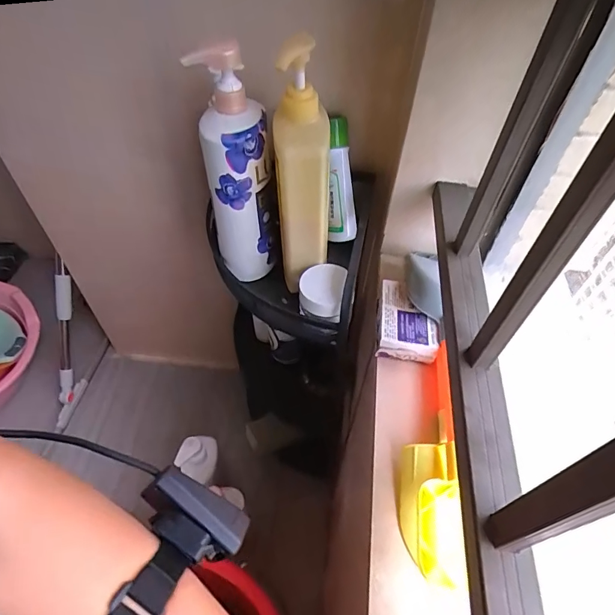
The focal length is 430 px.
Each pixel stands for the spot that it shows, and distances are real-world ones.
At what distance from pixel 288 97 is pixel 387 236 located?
0.23 metres

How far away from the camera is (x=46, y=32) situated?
394 millimetres

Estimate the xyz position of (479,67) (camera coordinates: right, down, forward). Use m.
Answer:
(0.181, -0.252, 0.447)

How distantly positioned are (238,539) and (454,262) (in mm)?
306

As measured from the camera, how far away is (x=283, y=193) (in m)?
0.44

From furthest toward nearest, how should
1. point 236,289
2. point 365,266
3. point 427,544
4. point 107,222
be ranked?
point 107,222 → point 365,266 → point 236,289 → point 427,544

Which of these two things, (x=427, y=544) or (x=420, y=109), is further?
(x=420, y=109)

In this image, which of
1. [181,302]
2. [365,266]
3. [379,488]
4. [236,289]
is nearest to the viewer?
[379,488]

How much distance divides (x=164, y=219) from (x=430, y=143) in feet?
1.77

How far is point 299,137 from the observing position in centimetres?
42.0

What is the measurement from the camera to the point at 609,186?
0.669 ft

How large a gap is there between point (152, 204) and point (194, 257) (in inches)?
5.38

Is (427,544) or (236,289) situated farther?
(236,289)

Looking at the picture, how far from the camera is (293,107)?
0.43 meters

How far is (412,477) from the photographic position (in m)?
0.39

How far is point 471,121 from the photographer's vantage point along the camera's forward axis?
1.644 feet

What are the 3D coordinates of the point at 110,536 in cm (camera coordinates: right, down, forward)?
(-10.9, 12.8, 23.7)

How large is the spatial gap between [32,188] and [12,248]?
34.55 inches

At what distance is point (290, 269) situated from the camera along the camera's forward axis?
0.53 meters

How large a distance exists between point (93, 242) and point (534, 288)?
0.85 metres

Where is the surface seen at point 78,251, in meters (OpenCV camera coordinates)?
(-0.488, -0.118, 0.906)

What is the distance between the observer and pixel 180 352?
1.17 metres
